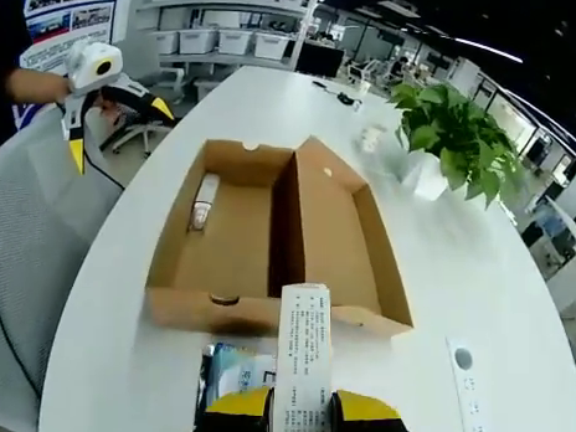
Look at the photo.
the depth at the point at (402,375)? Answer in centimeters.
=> Around 27.2cm.
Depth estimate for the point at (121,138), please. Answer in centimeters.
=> Looks like 188.5cm.
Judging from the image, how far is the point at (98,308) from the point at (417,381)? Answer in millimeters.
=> 434mm or so.
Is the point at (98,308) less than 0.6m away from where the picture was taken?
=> yes
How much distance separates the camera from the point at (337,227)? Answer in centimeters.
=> Roughly 38.3cm.
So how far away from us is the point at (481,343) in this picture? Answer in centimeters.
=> About 33.0cm from the camera.
